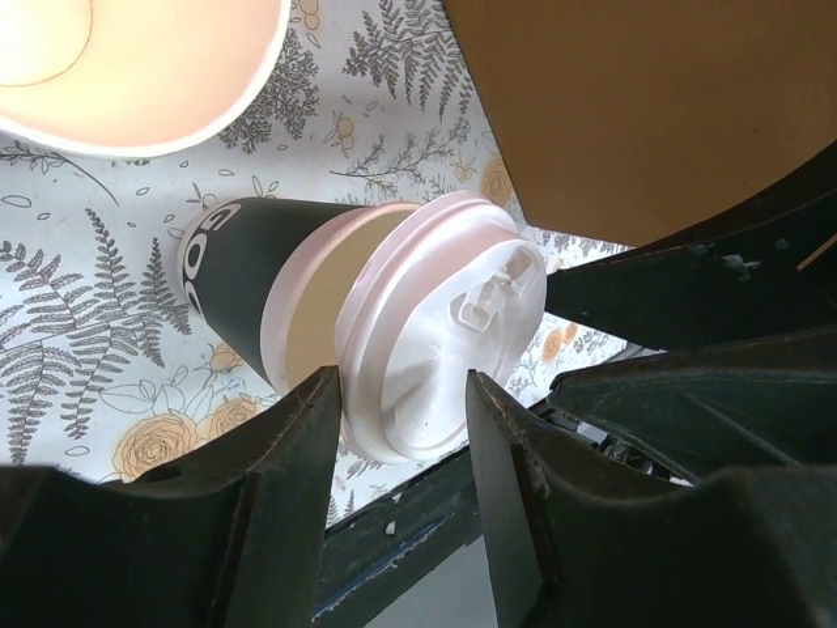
Are my finger tips less than 2 inches off from the lid @ (442, 304)?
A. No
B. Yes
Answer: B
